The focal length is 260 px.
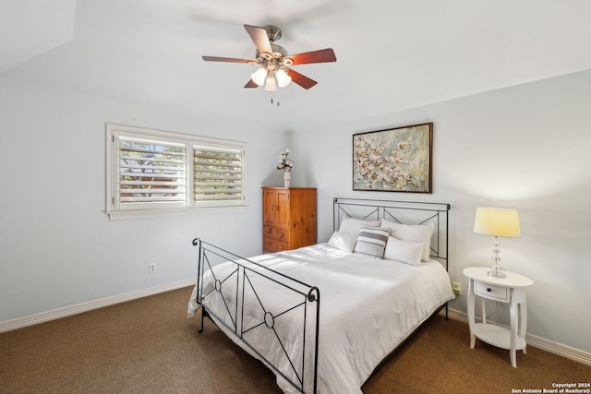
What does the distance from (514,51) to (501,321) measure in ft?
8.38

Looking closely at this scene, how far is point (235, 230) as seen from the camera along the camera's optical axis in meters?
4.30

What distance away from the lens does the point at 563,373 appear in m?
2.06

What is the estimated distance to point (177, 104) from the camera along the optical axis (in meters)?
3.43

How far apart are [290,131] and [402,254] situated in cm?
303

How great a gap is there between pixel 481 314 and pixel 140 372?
326 cm

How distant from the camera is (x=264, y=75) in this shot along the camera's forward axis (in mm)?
2020

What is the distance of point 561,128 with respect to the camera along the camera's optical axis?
90.2 inches

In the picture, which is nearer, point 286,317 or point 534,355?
point 286,317

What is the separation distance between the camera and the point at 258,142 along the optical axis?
4547 millimetres

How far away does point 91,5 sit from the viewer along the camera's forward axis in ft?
6.21

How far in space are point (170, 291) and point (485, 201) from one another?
159 inches

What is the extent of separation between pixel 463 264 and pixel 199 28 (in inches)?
136

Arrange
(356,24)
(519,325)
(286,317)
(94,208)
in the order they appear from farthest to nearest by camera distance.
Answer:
1. (94,208)
2. (519,325)
3. (356,24)
4. (286,317)

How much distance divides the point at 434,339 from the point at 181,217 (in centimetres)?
339

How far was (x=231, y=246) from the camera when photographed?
4.26 meters

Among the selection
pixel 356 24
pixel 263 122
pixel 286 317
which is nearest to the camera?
pixel 286 317

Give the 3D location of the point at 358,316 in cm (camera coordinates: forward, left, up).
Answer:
(173, -42, -79)

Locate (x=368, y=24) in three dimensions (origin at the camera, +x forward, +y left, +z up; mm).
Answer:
(2037, -575, 1354)

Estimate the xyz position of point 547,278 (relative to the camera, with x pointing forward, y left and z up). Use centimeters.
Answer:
(238, -230, -74)

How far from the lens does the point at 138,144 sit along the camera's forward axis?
11.0 feet

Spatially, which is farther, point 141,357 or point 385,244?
point 385,244

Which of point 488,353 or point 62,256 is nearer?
point 488,353
